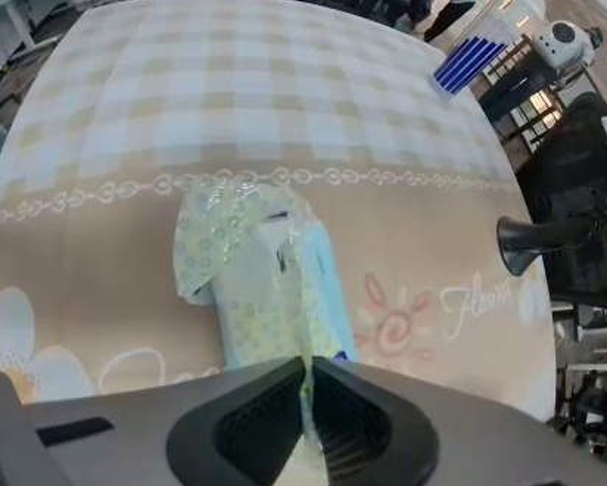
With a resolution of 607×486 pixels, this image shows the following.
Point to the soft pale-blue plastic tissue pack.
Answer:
[258, 274]

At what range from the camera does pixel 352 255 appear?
199 millimetres

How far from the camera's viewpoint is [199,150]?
0.185m

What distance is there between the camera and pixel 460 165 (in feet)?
0.940

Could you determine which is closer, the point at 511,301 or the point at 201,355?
the point at 201,355

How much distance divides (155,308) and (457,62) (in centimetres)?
52.8

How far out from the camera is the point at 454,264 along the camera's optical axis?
23.2 centimetres

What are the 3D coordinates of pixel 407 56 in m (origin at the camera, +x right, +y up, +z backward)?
(0.201, 0.375, -0.345)

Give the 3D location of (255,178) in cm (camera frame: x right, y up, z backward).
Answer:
(-4.3, 5.7, -19.3)

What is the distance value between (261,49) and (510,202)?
0.472 metres

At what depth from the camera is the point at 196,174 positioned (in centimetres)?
17.9

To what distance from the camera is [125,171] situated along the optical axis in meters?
0.162

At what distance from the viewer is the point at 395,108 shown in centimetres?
27.7

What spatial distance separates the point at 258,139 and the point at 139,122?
0.119 metres

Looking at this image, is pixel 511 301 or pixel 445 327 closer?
pixel 445 327

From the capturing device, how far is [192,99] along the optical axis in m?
0.196

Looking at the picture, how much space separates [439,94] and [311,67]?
258mm

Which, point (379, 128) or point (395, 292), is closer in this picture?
point (395, 292)
